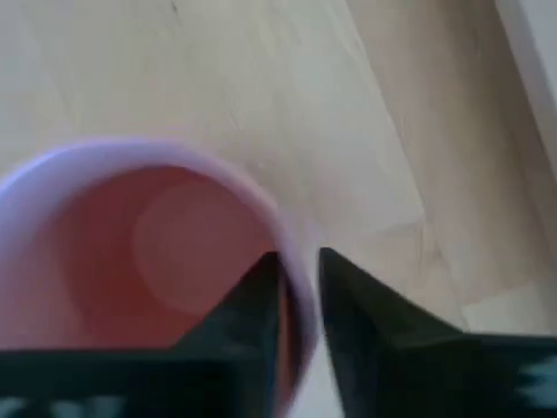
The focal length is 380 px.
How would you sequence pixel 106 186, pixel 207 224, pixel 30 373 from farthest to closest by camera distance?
pixel 207 224 → pixel 106 186 → pixel 30 373

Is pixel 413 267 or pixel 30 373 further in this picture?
pixel 413 267

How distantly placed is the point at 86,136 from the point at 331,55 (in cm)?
12.1

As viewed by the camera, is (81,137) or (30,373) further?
(81,137)

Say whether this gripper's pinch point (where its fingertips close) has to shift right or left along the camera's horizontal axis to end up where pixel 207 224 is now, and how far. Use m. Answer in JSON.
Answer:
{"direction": "left", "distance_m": 0.037}

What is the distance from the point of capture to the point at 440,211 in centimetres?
17.7

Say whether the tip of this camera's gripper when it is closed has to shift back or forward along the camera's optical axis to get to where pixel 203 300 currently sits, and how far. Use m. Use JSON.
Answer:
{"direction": "forward", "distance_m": 0.059}

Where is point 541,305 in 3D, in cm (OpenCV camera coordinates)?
(12.2, 4.5, 18.0)

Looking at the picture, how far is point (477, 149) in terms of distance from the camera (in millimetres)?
174

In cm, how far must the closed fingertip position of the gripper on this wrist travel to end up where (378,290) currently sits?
3.3

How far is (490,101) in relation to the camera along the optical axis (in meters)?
0.172

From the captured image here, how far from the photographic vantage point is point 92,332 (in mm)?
130

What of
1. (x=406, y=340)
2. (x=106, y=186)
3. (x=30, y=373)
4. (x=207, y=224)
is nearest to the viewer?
(x=30, y=373)

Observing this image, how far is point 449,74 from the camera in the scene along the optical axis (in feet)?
0.563

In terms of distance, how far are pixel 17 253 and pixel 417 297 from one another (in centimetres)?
16.2

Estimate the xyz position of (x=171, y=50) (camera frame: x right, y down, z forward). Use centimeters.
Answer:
(-5.0, -7.3, 17.3)

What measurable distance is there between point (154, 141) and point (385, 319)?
0.471ft

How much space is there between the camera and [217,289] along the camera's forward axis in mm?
168

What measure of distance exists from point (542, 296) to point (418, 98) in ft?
0.355

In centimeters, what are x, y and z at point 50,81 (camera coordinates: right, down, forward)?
(-10.9, -6.1, 17.5)

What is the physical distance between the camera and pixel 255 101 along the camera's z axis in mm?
174

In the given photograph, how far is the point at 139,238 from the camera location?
163mm

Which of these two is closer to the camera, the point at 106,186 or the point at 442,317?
the point at 106,186

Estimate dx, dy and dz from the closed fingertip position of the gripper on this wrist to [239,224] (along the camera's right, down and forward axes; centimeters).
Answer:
(-2.2, -1.2, 5.6)

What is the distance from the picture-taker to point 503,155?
0.571 ft

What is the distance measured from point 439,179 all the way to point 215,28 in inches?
4.85

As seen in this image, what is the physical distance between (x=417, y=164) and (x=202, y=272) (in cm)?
10.8
